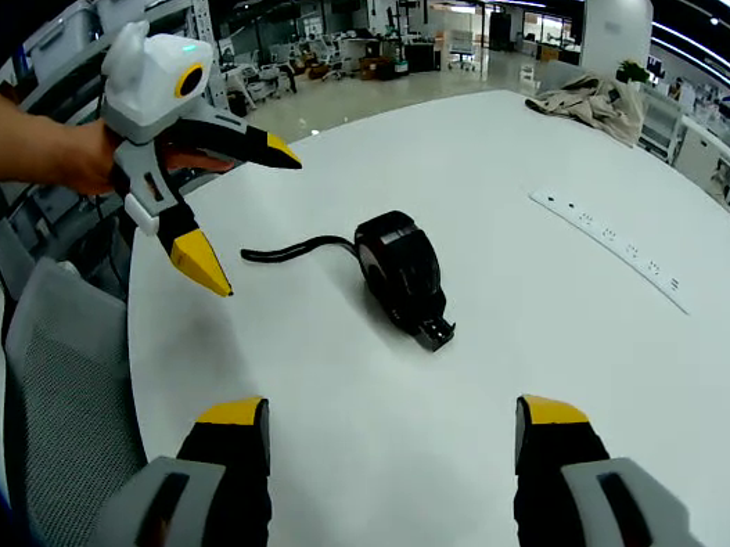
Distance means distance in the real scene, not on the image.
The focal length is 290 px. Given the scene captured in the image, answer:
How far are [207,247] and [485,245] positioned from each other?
28.1 centimetres

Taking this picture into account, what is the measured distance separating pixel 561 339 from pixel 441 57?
18.143ft

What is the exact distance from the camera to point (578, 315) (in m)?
0.237

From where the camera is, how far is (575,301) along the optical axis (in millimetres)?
248

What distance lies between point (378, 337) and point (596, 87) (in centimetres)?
110.3

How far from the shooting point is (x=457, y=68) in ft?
13.817

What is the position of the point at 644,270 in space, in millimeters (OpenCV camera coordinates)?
(361, 1, 252)

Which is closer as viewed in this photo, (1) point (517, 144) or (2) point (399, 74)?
(1) point (517, 144)

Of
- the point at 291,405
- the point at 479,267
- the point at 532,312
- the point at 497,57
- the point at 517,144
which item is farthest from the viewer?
the point at 497,57

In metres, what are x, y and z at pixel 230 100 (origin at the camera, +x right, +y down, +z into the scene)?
(-2.000, -2.432, 3.363)

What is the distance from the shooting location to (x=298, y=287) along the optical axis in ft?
1.013

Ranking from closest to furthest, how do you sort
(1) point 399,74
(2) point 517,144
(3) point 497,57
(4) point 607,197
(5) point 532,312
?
(5) point 532,312
(4) point 607,197
(2) point 517,144
(1) point 399,74
(3) point 497,57

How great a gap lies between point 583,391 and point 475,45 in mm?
6331

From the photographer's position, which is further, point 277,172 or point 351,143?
point 351,143

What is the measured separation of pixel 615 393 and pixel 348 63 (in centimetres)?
550.2

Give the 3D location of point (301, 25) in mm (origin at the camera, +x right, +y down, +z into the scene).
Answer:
(-1376, -4679, 4021)

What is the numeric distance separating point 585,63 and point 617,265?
550.8 centimetres

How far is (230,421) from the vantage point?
0.081m

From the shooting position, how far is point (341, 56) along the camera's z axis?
13.438 feet

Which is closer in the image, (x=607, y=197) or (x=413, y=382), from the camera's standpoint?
(x=413, y=382)

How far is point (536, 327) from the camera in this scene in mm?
238

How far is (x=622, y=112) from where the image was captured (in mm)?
532

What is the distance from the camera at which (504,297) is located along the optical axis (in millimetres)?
267
